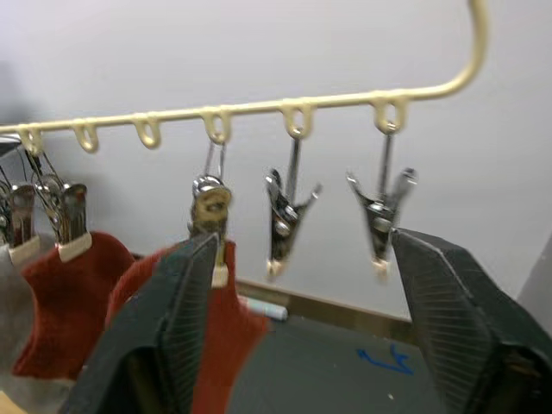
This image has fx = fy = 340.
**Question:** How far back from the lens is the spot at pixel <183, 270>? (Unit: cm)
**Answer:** Close to 7.6 centimeters.

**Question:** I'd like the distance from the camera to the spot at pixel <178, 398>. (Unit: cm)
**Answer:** Somewhere near 6.7 centimeters.

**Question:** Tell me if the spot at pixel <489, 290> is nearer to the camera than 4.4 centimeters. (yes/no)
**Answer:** No

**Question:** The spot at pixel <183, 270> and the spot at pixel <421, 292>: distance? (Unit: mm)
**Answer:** Around 58 millimeters, point to point.

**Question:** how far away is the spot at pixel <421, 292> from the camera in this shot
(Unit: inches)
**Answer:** The camera is 3.3 inches from the spot at pixel <421, 292>.

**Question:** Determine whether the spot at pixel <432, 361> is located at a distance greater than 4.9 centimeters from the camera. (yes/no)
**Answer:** Yes

